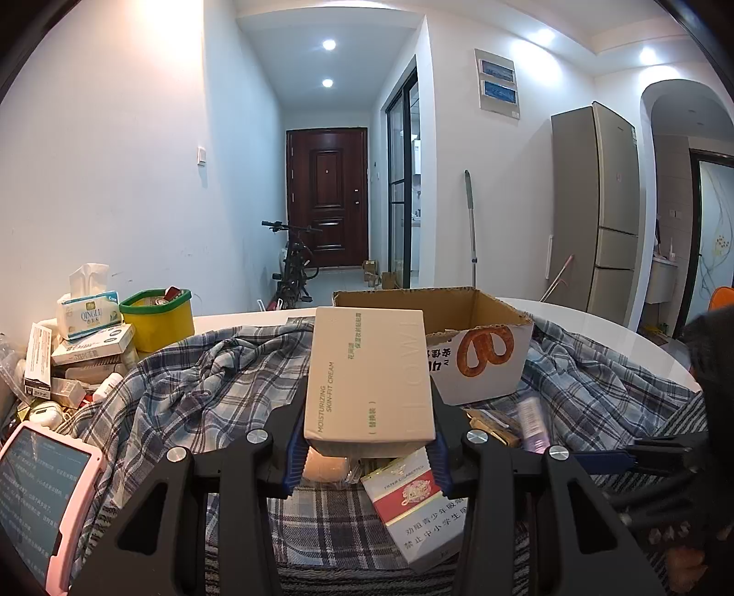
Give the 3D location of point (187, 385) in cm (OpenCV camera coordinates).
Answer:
(-21.4, 9.0, 27.9)

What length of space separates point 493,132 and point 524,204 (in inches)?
20.41

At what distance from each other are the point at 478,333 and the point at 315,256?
4085 mm

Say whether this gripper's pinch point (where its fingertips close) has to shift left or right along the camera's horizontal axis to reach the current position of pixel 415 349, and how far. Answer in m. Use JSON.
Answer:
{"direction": "right", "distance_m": 0.017}

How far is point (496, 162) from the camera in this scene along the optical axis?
1.47 m

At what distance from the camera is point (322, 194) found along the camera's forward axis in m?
3.86

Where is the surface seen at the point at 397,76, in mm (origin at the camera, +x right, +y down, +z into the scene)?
(285, -2116, 1905)

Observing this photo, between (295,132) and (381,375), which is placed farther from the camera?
(295,132)

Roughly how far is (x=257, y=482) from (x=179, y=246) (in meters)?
1.20

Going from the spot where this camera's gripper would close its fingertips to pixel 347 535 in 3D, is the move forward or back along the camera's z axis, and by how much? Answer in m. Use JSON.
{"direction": "forward", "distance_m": 0.022}

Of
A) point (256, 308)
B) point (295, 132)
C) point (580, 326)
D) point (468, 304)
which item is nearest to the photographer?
point (468, 304)

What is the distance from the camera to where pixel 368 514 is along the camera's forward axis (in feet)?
0.56

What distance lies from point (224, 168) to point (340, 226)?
2754 millimetres

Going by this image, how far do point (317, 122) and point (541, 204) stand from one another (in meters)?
3.33

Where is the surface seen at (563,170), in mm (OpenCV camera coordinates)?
(1349, -954, 1407)

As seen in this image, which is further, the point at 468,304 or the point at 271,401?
the point at 468,304

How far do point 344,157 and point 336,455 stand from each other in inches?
168.35

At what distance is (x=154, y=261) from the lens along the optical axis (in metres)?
0.78

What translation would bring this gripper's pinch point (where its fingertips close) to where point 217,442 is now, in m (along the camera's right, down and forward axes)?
(-0.138, 0.089, 0.084)

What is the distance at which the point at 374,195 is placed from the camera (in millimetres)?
3635

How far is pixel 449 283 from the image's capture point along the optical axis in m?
1.70

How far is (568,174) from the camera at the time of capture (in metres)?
1.37

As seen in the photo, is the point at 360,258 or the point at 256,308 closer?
the point at 256,308

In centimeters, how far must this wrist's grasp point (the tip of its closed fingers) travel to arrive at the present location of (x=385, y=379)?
4.2

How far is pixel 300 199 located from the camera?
12.576 feet

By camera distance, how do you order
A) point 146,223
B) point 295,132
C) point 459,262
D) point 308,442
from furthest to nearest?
1. point 295,132
2. point 459,262
3. point 146,223
4. point 308,442

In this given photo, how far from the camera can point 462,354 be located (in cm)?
26.6
